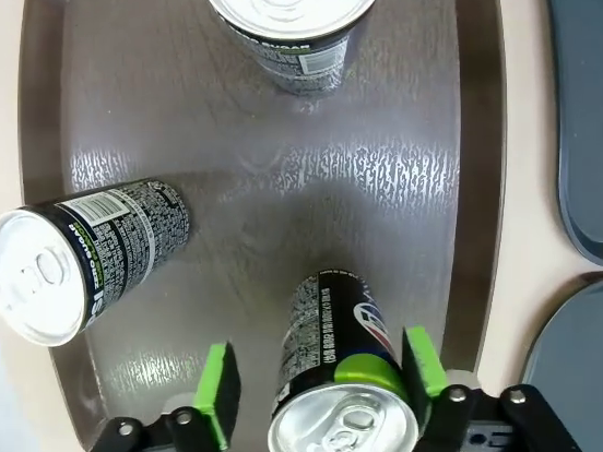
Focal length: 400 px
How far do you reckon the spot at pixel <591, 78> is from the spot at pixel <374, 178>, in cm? 16.9 cm
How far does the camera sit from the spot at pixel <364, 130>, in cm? 21.4 cm
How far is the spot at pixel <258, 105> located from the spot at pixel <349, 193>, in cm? 7.1 cm
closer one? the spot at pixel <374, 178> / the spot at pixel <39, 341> the spot at pixel <39, 341>
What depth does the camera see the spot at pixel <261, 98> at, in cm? 21.3 cm
